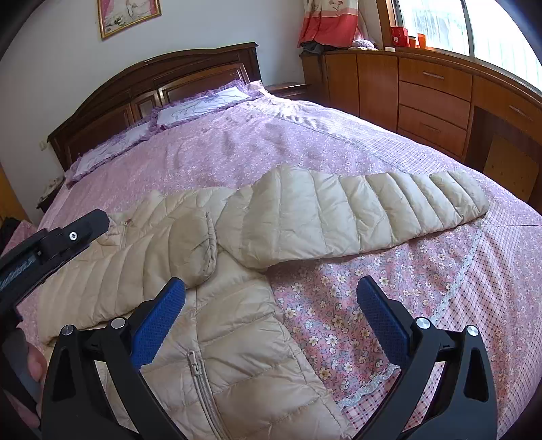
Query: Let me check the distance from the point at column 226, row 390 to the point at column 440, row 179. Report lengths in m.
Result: roughly 0.427 m
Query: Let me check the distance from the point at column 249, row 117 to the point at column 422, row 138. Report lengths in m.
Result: roughly 1.061 m
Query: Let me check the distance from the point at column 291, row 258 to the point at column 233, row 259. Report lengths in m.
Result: roughly 0.067 m
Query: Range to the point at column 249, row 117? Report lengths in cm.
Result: roughly 84.0 cm
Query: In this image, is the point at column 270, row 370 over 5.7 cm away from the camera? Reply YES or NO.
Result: YES
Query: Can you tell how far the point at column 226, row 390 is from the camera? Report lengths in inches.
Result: roughly 4.9 in
